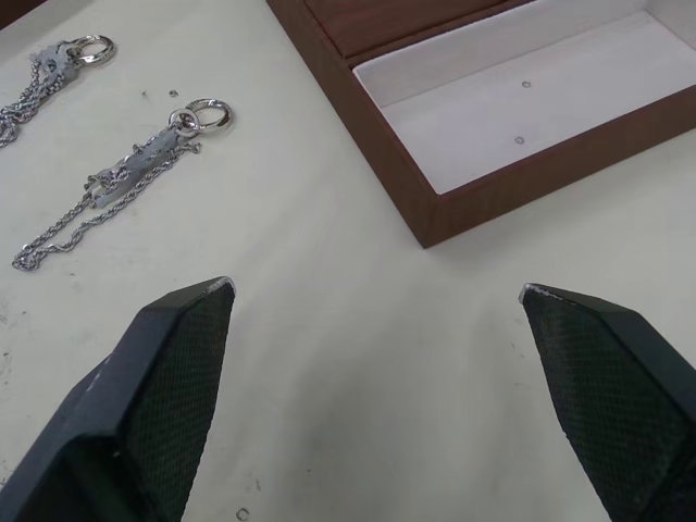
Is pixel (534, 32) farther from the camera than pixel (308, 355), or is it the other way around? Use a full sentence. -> Given pixel (534, 32) and pixel (308, 355), the farther one from the lens is pixel (534, 32).
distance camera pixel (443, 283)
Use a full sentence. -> In camera coordinates, pixel (443, 283) has a depth of 13.8 centimeters.
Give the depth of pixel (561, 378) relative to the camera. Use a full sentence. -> Pixel (561, 378) is at a depth of 8.7 centimeters.
